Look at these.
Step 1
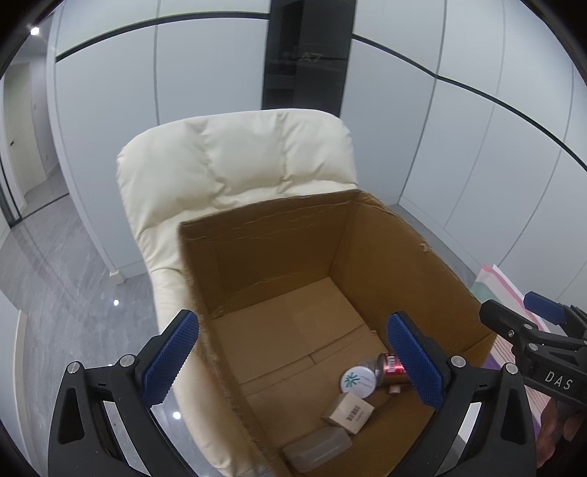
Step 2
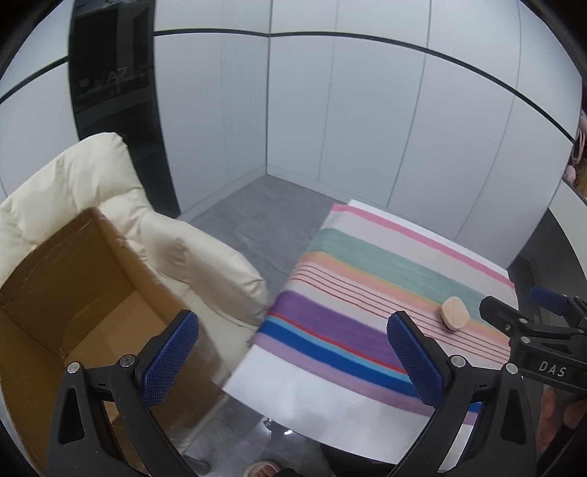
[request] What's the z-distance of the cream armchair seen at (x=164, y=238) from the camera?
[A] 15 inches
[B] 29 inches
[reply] A
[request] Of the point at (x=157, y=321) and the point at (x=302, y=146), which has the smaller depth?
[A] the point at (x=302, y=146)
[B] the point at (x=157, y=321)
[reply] B
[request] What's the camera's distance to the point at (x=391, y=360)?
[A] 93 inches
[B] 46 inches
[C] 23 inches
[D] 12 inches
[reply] D
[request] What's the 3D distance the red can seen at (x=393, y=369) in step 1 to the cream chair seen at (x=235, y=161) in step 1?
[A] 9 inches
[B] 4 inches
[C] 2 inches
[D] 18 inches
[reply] D
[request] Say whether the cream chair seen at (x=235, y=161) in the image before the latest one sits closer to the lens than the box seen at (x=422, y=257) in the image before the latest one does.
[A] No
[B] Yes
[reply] A
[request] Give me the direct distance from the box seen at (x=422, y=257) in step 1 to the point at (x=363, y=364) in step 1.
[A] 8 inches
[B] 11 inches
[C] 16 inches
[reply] A
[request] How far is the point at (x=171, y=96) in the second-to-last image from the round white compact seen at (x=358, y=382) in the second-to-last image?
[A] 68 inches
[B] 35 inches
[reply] B
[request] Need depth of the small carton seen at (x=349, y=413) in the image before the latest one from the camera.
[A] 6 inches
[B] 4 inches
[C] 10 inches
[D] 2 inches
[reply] C
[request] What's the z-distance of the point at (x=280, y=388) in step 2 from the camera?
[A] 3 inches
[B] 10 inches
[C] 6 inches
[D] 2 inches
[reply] B
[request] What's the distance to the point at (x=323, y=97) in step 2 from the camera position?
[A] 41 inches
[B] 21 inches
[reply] A
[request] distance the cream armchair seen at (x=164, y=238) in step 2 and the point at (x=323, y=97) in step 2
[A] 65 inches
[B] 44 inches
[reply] B
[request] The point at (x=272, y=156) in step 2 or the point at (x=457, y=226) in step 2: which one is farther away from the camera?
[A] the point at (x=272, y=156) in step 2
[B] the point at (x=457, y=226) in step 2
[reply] A
